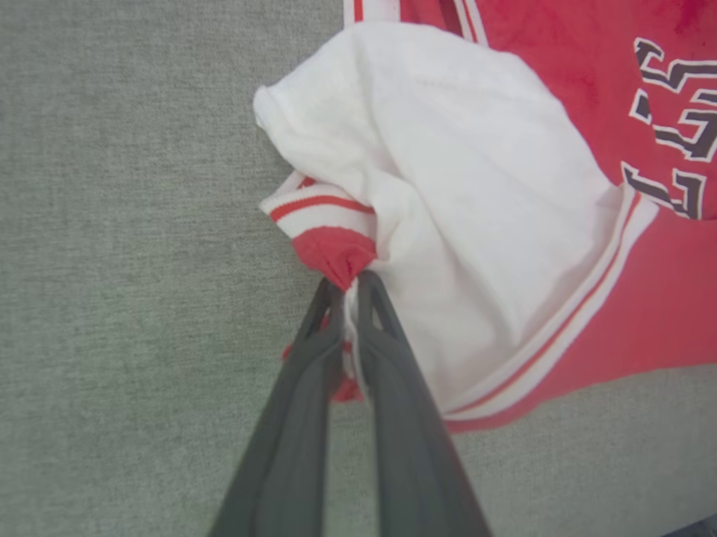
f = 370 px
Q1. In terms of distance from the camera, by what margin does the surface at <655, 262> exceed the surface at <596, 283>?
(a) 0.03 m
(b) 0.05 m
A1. (a)

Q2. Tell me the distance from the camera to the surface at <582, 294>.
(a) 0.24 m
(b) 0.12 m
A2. (b)

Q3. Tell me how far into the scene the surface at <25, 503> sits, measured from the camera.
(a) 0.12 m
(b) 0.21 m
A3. (a)

